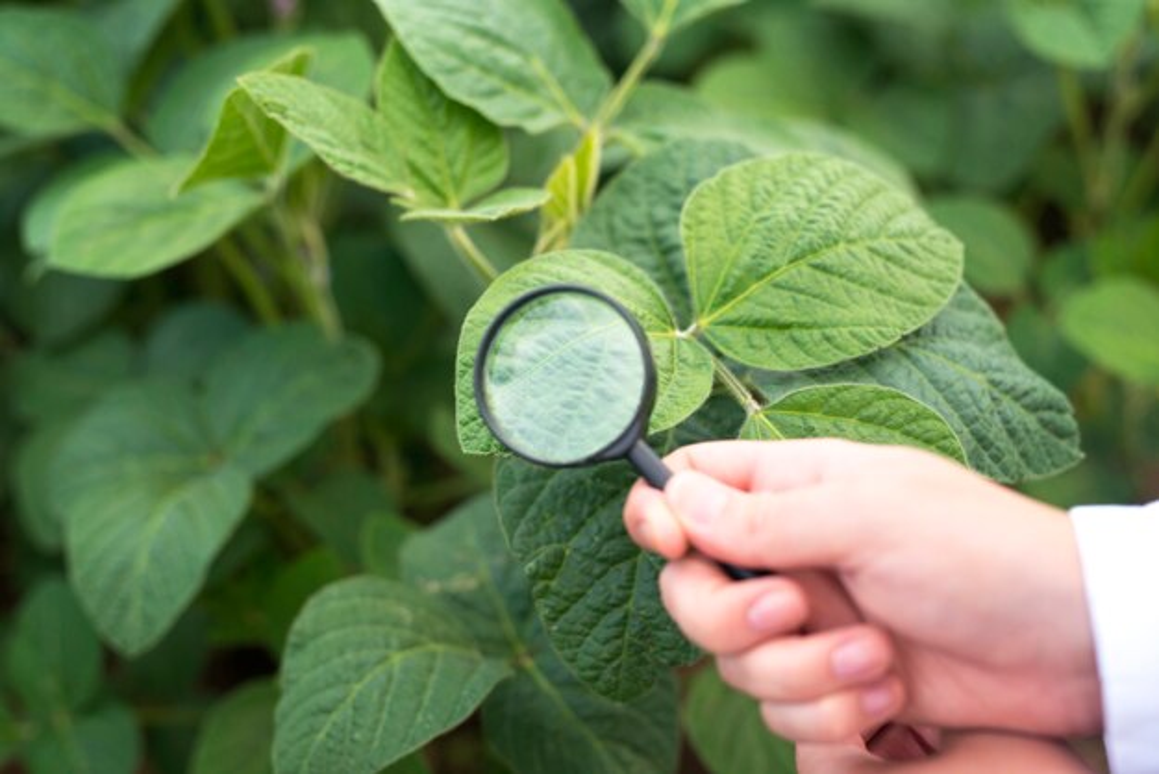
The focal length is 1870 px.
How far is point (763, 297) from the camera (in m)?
0.41
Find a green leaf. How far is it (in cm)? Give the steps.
Pixel: (969, 389)
Endpoints: (754, 374), (1076, 434)
Apparent size = √((1076 − 754)² + (434 − 374)²) = 328 px
True size ≈ 7.3 cm
Depth = focal length × true size / apparent size = 1870 × 7.3 / 328 = 41.6 cm
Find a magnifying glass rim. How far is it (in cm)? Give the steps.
Pixel: (645, 389)
Endpoints: (491, 323), (647, 426)
Apparent size = √((647 − 491)² + (426 − 323)²) = 187 px
True size ≈ 3.6 cm
Depth = focal length × true size / apparent size = 1870 × 3.6 / 187 = 36.0 cm
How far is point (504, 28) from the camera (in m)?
0.47
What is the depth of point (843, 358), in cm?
39.8
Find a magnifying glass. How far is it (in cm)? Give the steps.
Pixel: (571, 382)
Endpoints: (504, 312), (745, 578)
Apparent size = √((745 − 504)² + (578 − 312)²) = 359 px
True size ≈ 7.3 cm
Depth = focal length × true size / apparent size = 1870 × 7.3 / 359 = 38.0 cm
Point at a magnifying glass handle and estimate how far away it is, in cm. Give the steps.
Pixel: (661, 480)
Endpoints: (632, 447), (748, 578)
Apparent size = √((748 − 632)² + (578 − 447)²) = 175 px
True size ≈ 3.4 cm
Depth = focal length × true size / apparent size = 1870 × 3.4 / 175 = 36.3 cm
